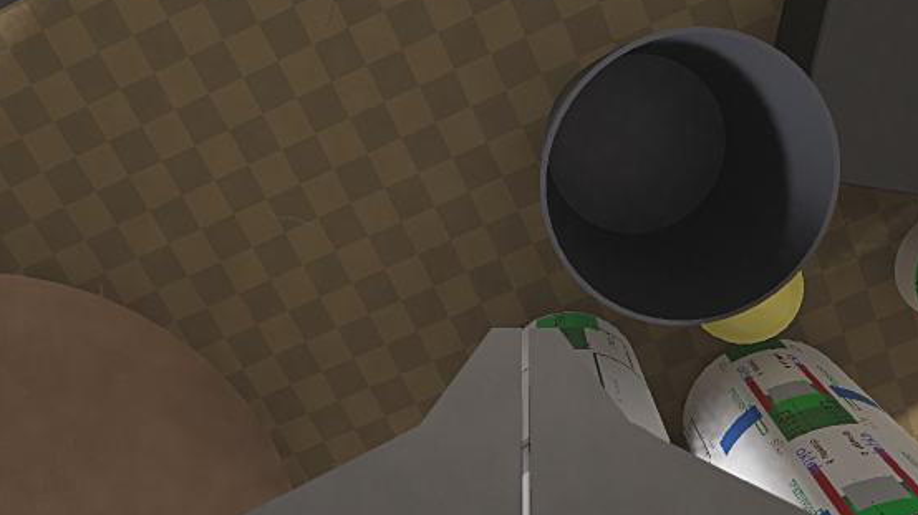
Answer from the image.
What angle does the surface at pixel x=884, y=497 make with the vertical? approx. 0 degrees
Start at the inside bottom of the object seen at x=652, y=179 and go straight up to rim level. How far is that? approx. 8.1 cm
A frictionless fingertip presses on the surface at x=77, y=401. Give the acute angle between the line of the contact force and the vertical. approx. 87 degrees
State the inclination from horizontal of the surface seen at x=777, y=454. approx. 90 degrees
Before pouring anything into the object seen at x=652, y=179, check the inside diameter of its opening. approx. 7.0 cm
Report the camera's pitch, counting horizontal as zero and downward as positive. approx. 74 degrees
